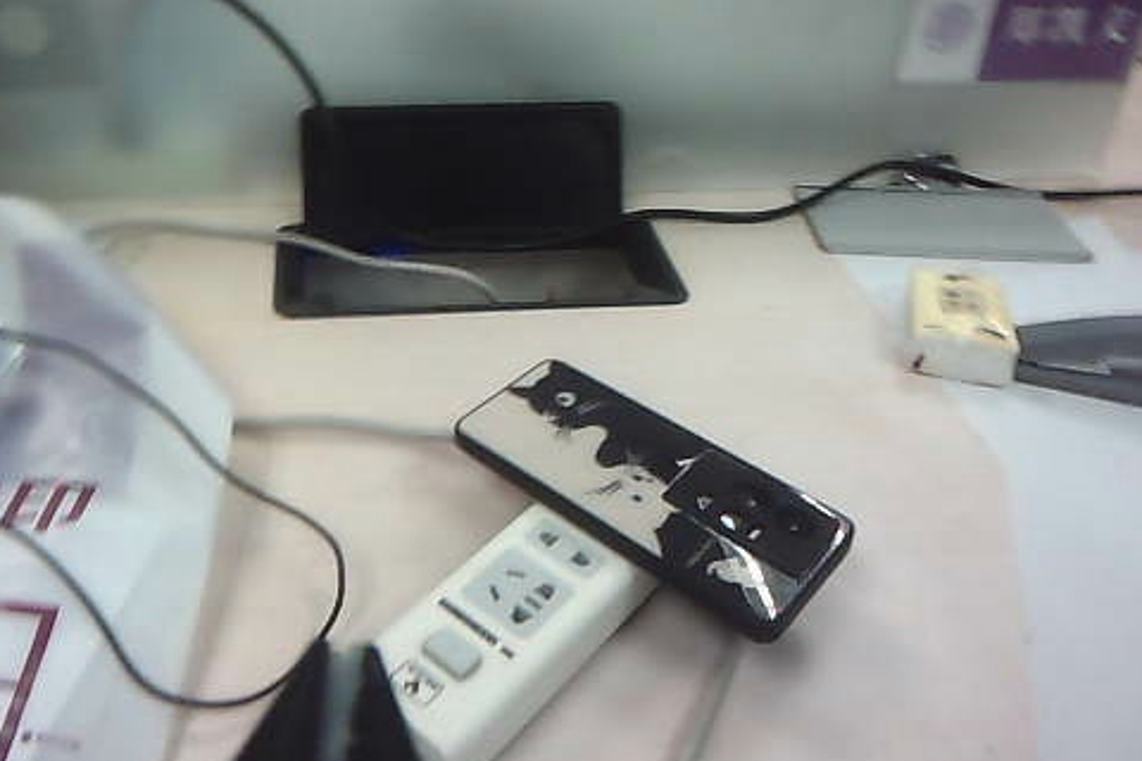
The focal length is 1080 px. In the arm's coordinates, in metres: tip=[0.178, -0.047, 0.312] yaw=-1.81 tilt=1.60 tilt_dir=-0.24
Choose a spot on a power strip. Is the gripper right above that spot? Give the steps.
Power strip: at (524, 595)
Going straight down, the gripper lands: below the picture
Error right in the picture ≈ 0.036 m
Error up in the picture ≈ 0.257 m
Picture right, in the arm's axes = (cos(yaw), sin(yaw)) = (cos(-1.81), sin(-1.81)) = (-0.237, -0.972)
Picture up, in the arm's axes = (-sin(yaw), cos(yaw)) = (0.972, -0.237)
Move = error right × picture right + error up × picture up = 0.036 × (-0.237, -0.972) + 0.257 × (0.972, -0.237) = (0.241, -0.096) m
Goal = tip + move = (0.178, -0.047) + (0.241, -0.096) = (0.419, -0.143) m
Distance to move = √(0.241² + (-0.096)²) = 0.259 m
Lined up (within 0.02 m)? 0.259 ≥ 0.02, so no
